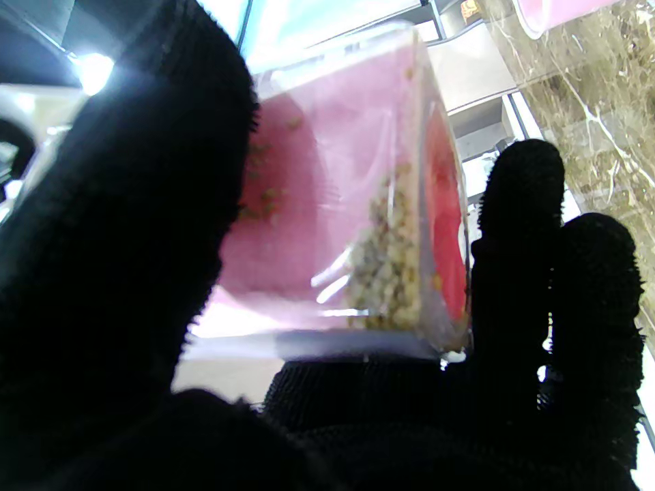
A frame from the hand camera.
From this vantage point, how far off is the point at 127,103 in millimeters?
55 mm
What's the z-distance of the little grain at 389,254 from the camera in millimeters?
72 mm
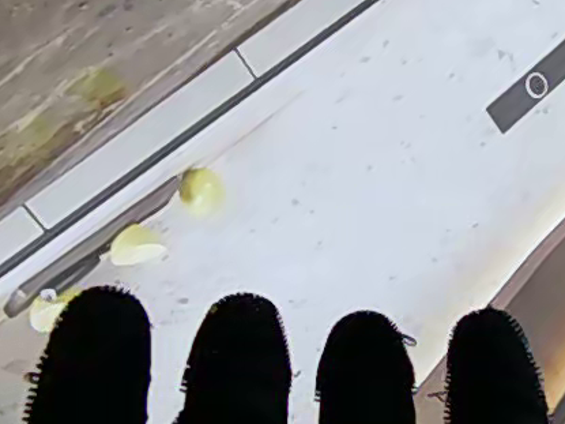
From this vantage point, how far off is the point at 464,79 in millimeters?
798 mm
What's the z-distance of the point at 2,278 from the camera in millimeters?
623 mm
